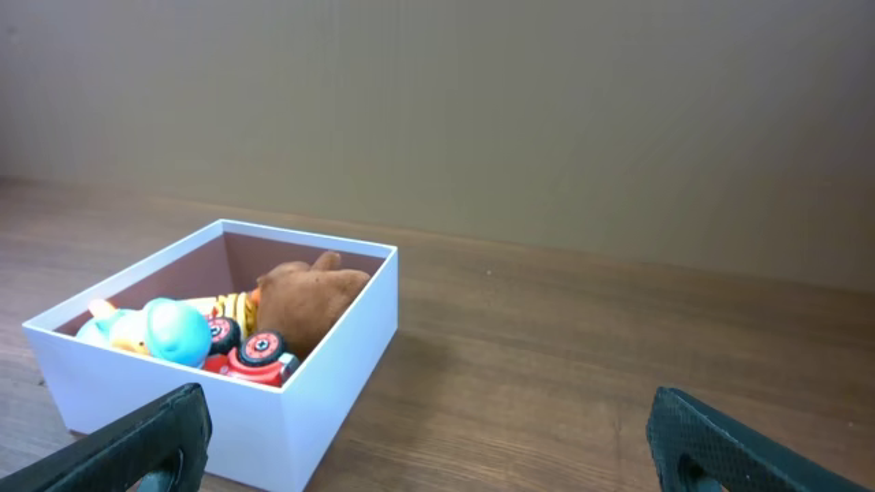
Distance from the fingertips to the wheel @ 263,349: 24.7 centimetres.
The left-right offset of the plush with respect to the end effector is 10.3 centimetres to the left.
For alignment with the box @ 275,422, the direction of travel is left.
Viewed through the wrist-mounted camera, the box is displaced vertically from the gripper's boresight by 12.2 centimetres down.
